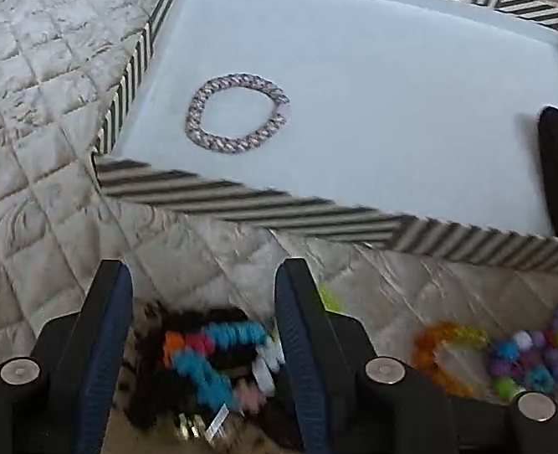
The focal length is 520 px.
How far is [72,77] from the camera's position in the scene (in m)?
0.299

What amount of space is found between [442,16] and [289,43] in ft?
0.457

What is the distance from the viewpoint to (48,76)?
29.5 centimetres

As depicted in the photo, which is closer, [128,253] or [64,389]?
[64,389]

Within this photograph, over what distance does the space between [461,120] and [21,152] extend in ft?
0.888

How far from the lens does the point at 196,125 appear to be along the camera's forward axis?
27.9cm

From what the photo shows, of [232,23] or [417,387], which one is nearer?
[417,387]

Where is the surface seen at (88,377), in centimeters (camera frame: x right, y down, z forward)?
(-3.1, 2.6, 8.0)

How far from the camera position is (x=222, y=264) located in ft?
0.809

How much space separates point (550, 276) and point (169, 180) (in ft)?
0.711

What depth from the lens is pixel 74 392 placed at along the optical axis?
0.251 feet

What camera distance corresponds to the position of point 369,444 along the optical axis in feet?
0.248

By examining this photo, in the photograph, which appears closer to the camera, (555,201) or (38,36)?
(555,201)

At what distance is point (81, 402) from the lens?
0.075 meters

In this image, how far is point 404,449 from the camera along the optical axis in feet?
0.225

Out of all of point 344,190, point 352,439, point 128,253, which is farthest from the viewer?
point 344,190

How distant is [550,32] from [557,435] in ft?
1.322

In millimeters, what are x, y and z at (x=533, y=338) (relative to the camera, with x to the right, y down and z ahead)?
(128, 60, 234)

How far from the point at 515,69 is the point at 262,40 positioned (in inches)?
7.78

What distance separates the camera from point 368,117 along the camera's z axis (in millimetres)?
304

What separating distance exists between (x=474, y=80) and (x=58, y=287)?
297mm

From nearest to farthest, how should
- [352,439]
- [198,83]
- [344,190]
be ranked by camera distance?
[352,439]
[344,190]
[198,83]

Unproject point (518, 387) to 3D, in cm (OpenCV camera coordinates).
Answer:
(11.6, 8.0, 22.2)
